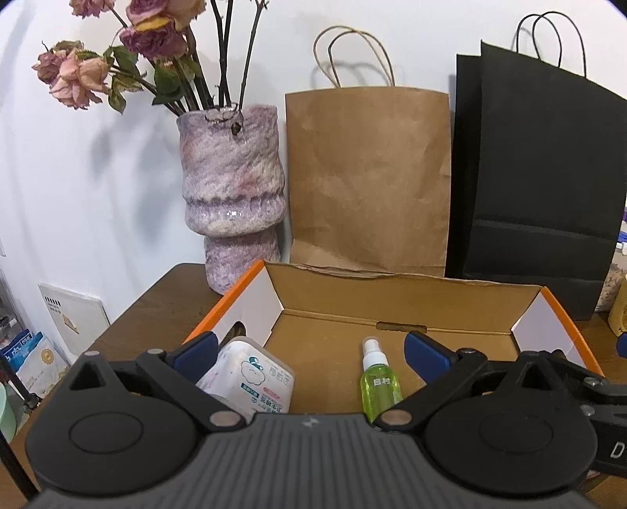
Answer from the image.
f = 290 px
Of the green spray bottle at <379, 384> and the open cardboard box at <400, 286>, the one farther from the camera is the open cardboard box.
The segment joining the white wipes pack at <251, 378> and the purple vase at <231, 196> has a length of 7.9 in.
As the crow flies, the green spray bottle at <379, 384> to the spot at pixel <77, 280> is 33.1 in.
From the camera's viewpoint, the farther of the purple vase at <231, 196> and the spot at pixel <77, 280> is the spot at pixel <77, 280>.
The image puts the white wipes pack at <251, 378> at a depth of 7.6 in.
Measured from the camera, the spot at pixel <222, 122> is 10.8 in away.
Given the brown paper bag at <368, 180> and the spot at pixel <302, 376>, the farther one from the lens is the brown paper bag at <368, 180>.
